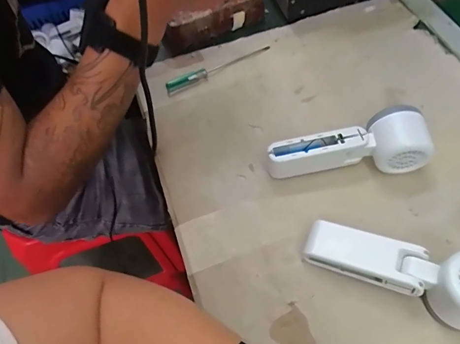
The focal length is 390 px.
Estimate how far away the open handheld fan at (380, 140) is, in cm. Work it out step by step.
Edges: (271, 176), (428, 128)
Physical span parallel to the image plane ≈ 17.4 cm
Span in pixels = √((428 - 271)² + (176 - 128)²) = 164 px
Distance from the camera = focal length × physical span / span in pixels = 390 × 17.4 / 164 = 41.4 cm
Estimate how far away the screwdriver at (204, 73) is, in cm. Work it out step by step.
Edges: (167, 93), (268, 45)
Physical span parallel to the image plane ≈ 14.7 cm
Span in pixels = √((268 - 167)² + (93 - 45)²) = 112 px
Distance from the camera = focal length × physical span / span in pixels = 390 × 14.7 / 112 = 51.2 cm
